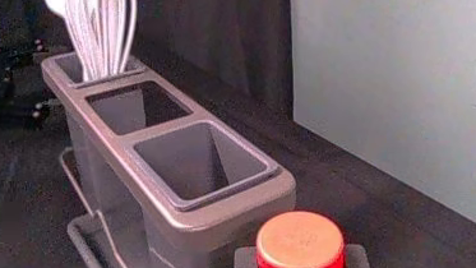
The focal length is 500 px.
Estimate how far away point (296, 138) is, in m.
0.559
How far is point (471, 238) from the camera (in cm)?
41.3
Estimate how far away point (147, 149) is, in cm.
25.5
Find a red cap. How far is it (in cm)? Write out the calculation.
Location: (301, 252)
Opposite edges: (258, 266), (343, 266)
Apparent span = 343 - 258 = 85 px
True span ≈ 2.4 cm
Distance from the camera = focal length × true span / apparent span = 500 × 2.4 / 85 = 14.1 cm
